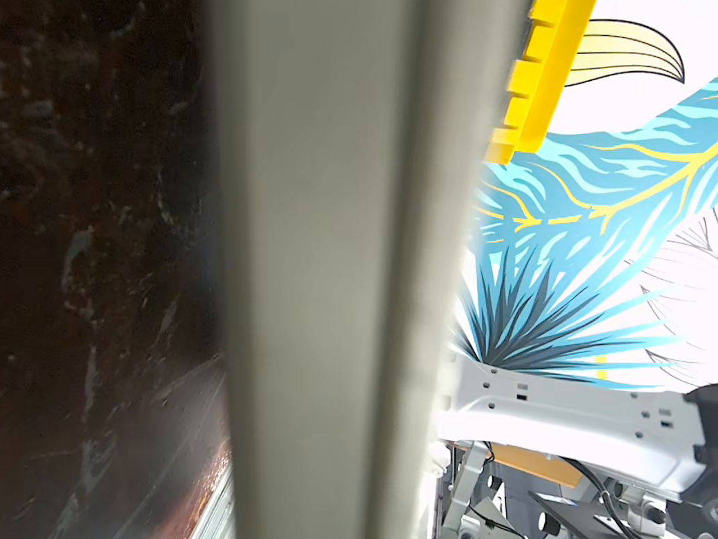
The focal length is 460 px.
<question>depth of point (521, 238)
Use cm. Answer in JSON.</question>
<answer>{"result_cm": 70.4}</answer>
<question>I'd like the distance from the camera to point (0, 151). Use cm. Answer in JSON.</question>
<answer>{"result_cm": 8.1}</answer>
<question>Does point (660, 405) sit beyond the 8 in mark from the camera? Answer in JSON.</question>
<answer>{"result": true}</answer>
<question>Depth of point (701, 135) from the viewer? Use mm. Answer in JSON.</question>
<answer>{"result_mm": 620}</answer>
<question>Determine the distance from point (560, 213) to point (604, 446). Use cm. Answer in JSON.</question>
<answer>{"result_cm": 34.0}</answer>
